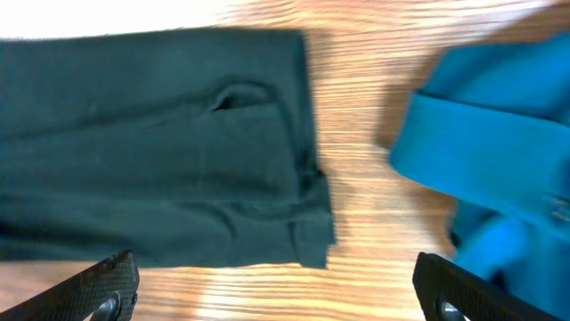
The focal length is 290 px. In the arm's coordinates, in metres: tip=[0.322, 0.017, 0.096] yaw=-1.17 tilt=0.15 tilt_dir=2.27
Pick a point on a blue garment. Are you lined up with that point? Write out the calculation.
Blue garment: at (482, 148)
Where the gripper would land: (305, 142)
Offset right in the picture ~ 0.091 m
Offset up in the picture ~ 0.014 m (measured in the arm's xy plane; from this camera angle, the point appears below the landing spot)
Picture right, in the arm's axes = (cos(yaw), sin(yaw)) = (cos(-1.17), sin(-1.17)) = (0.390, -0.921)
Picture up, in the arm's axes = (-sin(yaw), cos(yaw)) = (0.921, 0.390)
Move = offset right * picture right + offset up * picture up = 0.091 * (0.390, -0.921) + 0.014 * (0.921, 0.390) = (0.048, -0.078) m
Goal = tip + move = (0.322, 0.017) + (0.048, -0.078) = (0.370, -0.061) m
Distance to move = sqrt(0.048**2 + (-0.078)**2) = 0.092 m
Lined up (within 0.02 m)? 0.092 >= 0.02, so no
